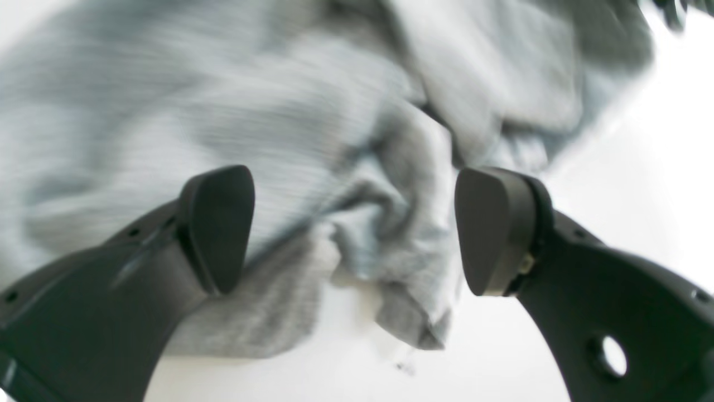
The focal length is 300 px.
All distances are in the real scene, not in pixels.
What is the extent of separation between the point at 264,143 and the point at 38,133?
0.11 metres

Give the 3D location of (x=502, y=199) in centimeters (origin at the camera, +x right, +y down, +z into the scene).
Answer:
(3.4, -0.1, 7.4)

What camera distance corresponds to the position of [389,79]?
0.18 meters

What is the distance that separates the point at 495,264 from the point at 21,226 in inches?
8.03

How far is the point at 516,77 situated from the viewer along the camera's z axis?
0.673 feet

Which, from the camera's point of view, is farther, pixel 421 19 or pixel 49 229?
pixel 421 19

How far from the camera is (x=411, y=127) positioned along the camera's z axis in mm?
181

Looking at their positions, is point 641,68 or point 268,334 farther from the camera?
point 641,68

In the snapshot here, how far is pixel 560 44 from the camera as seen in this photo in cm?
21.6

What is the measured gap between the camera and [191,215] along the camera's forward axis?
2.89 inches

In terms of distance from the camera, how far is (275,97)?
16.6 centimetres

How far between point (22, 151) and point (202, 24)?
111mm

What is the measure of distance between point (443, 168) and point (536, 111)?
0.09 metres

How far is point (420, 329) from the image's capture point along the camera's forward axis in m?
0.18

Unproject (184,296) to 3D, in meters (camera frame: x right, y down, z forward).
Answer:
(-0.045, 0.023, 0.076)

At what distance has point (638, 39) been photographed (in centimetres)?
21.7

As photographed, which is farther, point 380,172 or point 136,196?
point 380,172
